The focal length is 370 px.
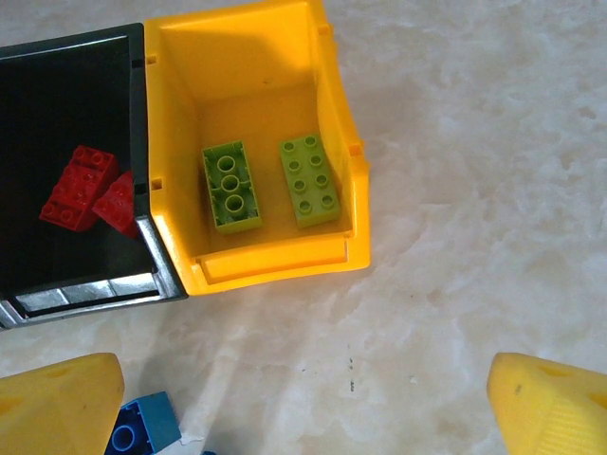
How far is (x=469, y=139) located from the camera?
29.4 cm

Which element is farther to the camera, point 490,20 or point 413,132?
point 490,20

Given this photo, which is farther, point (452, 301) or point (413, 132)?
point (413, 132)

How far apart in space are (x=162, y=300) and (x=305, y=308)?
0.096 meters

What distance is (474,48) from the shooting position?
31.9cm

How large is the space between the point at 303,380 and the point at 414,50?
0.285m

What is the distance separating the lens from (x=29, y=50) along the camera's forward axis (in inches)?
9.70

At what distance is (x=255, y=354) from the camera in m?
0.256

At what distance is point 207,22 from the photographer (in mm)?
245

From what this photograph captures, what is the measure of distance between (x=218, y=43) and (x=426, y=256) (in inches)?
8.32

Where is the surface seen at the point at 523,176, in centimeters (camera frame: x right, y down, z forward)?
(16.7, -4.2, 28.2)

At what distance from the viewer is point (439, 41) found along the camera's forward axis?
0.324 metres

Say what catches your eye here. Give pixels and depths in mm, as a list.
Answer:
- blue brick [142, 431]: 213 mm
- yellow bin [350, 254]: 233 mm
- bare table [474, 191]: 281 mm

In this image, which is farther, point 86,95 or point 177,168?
point 86,95

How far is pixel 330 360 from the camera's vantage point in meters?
0.252

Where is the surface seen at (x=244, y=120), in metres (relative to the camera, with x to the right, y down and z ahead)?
(-0.049, -0.091, 0.307)

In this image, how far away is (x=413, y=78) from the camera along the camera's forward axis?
1.031 ft

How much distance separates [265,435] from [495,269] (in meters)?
0.194
